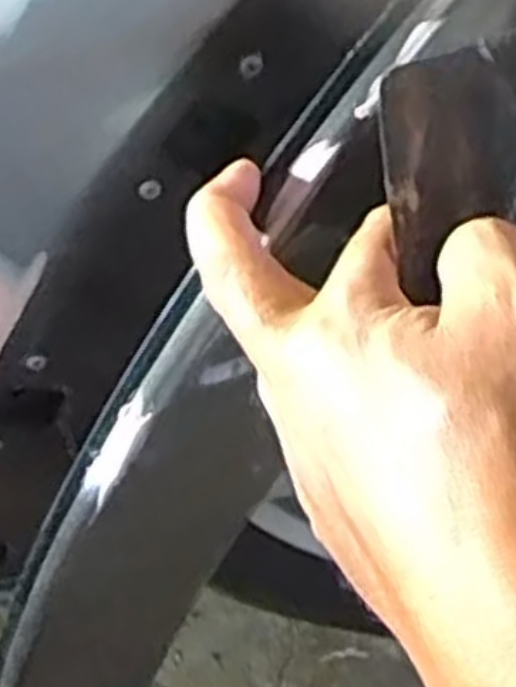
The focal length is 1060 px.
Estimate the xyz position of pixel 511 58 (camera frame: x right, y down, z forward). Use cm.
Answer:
(7.2, -8.0, 30.0)

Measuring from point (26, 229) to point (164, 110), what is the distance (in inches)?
2.67

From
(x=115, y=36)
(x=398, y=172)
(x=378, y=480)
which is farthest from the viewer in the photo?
(x=115, y=36)

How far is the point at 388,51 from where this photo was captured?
0.32m

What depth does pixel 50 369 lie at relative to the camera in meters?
0.45

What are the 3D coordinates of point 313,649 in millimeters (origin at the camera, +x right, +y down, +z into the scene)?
(57, 313, 1074)

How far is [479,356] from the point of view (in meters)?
0.24

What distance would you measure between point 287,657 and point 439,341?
88.5cm

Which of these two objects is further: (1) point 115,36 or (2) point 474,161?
(1) point 115,36

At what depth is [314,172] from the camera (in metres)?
0.33

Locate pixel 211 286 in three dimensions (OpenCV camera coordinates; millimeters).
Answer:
(-13, -16, 300)

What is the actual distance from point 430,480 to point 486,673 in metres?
0.04

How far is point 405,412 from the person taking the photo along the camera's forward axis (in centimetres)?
23.9

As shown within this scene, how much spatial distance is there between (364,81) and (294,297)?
3.06 inches

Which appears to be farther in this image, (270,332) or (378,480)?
(270,332)

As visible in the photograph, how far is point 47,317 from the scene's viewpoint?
1.398 feet

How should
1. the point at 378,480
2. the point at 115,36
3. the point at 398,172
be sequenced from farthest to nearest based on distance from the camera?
the point at 115,36 > the point at 398,172 > the point at 378,480

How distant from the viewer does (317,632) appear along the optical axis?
3.553 feet

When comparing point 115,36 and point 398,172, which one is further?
point 115,36

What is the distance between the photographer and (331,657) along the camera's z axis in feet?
3.52

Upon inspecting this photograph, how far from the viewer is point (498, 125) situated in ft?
0.98

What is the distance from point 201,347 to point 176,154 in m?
0.08

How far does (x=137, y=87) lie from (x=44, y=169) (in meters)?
0.05
